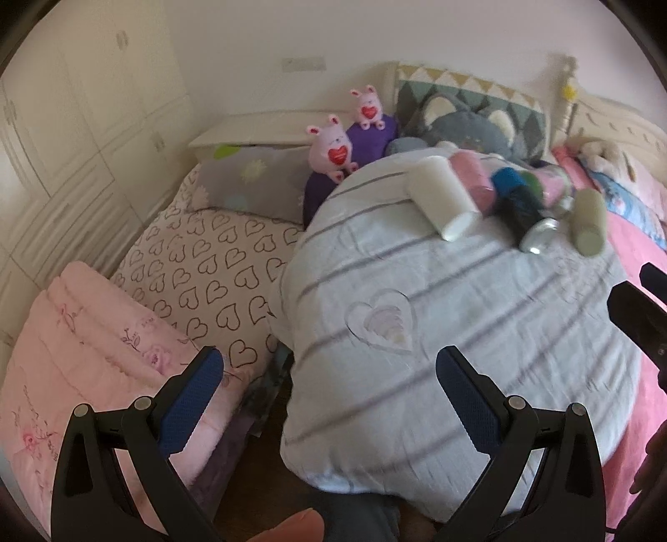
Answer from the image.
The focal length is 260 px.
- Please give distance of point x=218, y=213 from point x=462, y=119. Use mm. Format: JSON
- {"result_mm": 1057}
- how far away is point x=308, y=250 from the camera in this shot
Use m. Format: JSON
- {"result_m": 0.295}
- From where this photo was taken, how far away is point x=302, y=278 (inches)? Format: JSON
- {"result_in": 10.8}
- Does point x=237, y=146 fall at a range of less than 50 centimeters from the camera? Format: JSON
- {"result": false}
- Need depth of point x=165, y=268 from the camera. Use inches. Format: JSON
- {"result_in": 34.9}
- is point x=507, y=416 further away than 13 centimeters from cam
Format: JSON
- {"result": false}
